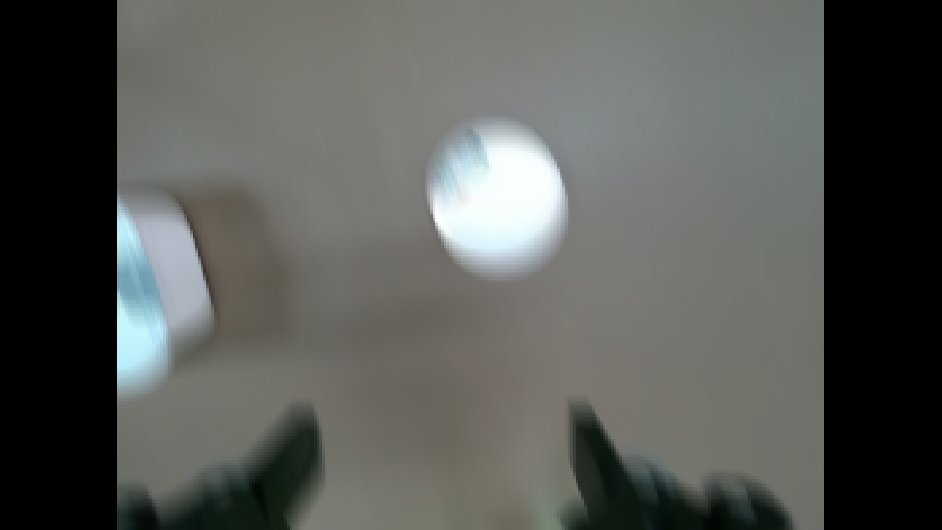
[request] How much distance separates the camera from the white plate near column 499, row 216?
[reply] ~23.8 in.
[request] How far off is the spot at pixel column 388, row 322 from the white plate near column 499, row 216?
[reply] ~9.0 in.
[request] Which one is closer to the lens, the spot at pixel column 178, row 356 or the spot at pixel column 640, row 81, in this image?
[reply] The spot at pixel column 640, row 81.
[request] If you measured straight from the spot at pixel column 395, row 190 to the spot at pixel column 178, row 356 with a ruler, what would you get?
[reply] ~17.2 in.
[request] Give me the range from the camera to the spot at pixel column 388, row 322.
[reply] ~25.3 in.
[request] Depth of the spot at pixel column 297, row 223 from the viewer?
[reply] ~24.4 in.
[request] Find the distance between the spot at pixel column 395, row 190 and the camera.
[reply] ~23.9 in.
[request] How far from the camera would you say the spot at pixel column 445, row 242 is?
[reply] ~23.7 in.
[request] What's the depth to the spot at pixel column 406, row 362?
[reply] ~25.8 in.
